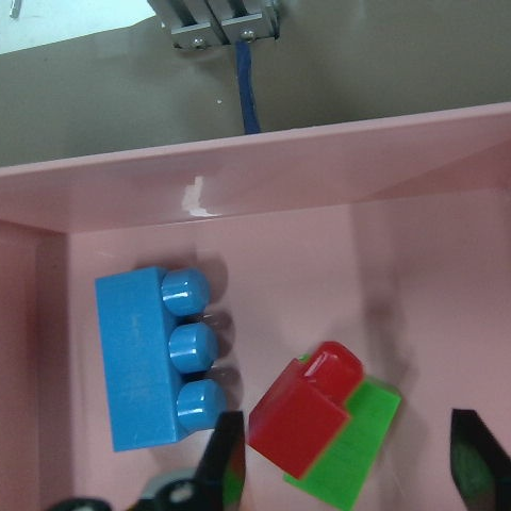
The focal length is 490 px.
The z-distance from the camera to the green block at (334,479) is 246 millimetres.
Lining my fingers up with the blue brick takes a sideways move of 101 millimetres to the left.
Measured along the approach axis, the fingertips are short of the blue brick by 104 millimetres.
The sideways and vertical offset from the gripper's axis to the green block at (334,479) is 0 millimetres to the left and 61 millimetres down.
